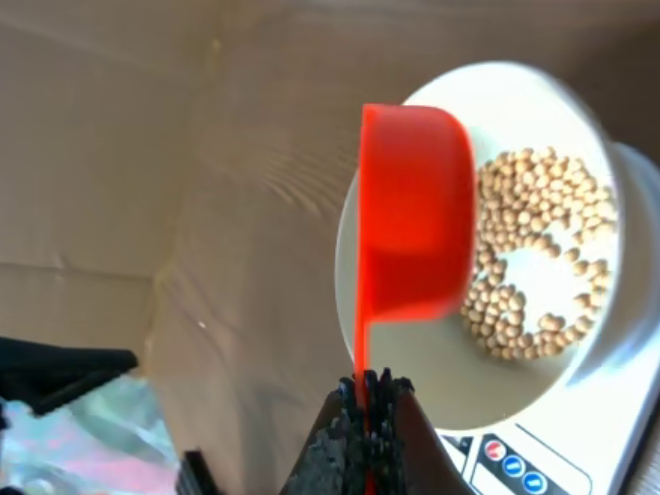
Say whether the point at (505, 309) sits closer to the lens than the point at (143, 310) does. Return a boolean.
true
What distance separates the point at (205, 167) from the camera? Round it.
85 centimeters or so.
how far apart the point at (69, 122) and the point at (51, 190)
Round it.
It's about 12 centimeters.
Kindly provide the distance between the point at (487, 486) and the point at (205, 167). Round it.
That's roughly 71 centimeters.
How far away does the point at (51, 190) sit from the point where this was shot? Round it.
The point at (51, 190) sits about 85 centimeters away.
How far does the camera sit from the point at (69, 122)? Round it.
Maybe 83 centimeters.
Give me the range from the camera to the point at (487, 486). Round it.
28 centimeters, roughly.
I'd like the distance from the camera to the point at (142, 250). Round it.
It's 95 centimeters away.
